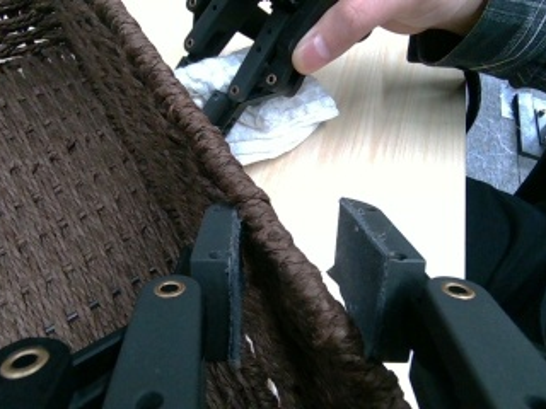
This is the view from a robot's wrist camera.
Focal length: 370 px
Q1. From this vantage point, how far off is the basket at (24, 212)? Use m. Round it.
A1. 0.20

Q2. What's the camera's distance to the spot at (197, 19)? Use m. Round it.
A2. 0.21

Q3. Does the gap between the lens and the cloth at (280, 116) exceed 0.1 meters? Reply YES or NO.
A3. YES

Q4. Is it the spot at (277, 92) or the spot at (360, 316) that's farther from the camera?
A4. spot at (277, 92)

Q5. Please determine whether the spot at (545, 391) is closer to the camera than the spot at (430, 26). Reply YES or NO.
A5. YES

